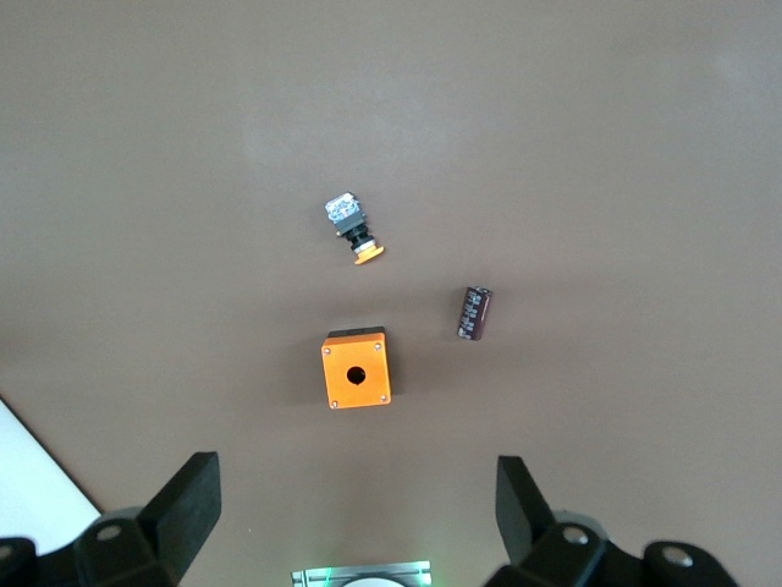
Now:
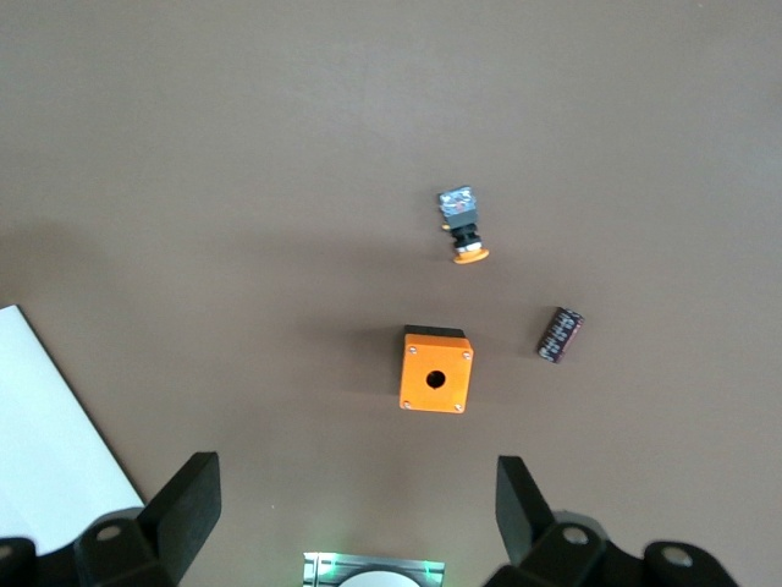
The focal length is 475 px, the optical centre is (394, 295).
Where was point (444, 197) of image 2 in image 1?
[328, 207]
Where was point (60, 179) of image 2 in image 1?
[2, 261]
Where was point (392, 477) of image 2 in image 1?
[355, 481]
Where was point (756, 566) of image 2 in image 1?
[747, 512]
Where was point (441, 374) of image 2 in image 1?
[360, 370]
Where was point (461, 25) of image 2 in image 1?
[310, 54]
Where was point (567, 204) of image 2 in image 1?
[449, 189]
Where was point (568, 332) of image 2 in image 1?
[478, 307]
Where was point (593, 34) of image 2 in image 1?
[429, 35]
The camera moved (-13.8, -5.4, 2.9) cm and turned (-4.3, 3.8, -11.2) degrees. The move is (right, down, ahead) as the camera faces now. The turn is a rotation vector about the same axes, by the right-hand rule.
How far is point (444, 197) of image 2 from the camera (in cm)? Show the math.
Same point in image 1: (328, 207)
Lens distortion: small
Corrected for the turn = (328, 207) rotated by (4.3, -3.8, 11.2) degrees = (317, 154)
Disparity in x = 317 - 444 = -127 px
Pixels from centre = 317 - 394 = -77 px
Depth = (focal length * move right - pixels from centre * move ahead) / disparity = (475 * (-13.8) - (-77) * 2.9) / (-127) = (-6555 - (-223.3)) / (-127) = -6331.7 / (-127) = 49.9 cm
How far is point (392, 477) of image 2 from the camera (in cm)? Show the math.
Same point in image 1: (355, 481)
Lens distortion: small
Corrected for the turn = (355, 481) rotated by (4.3, -3.8, 11.2) degrees = (293, 429)
Disparity in x = 293 - 392 = -99 px
Pixels from centre = 293 - 394 = -101 px
Depth = (focal length * move right - pixels from centre * move ahead) / disparity = (475 * (-13.8) - (-101) * 2.9) / (-99) = (-6555 - (-292.9)) / (-99) = -6262.1 / (-99) = 63.3 cm
